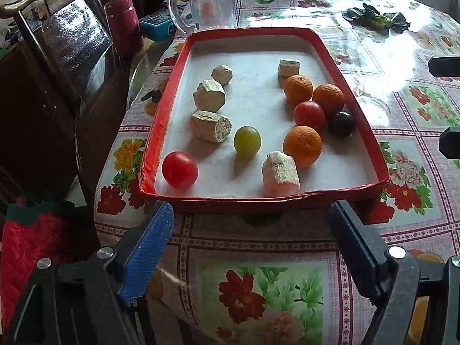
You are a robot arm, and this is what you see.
| the green fruit near (246,141) z-depth | 210 mm |
| width across the green fruit near (246,141) | 25 mm |
| the green fruit near (246,141) → the large round orange near (302,145) length | 49 mm |
| the large round orange near (302,145) camera distance | 196 mm |
| the red-rimmed tray distance from viewpoint | 208 mm |
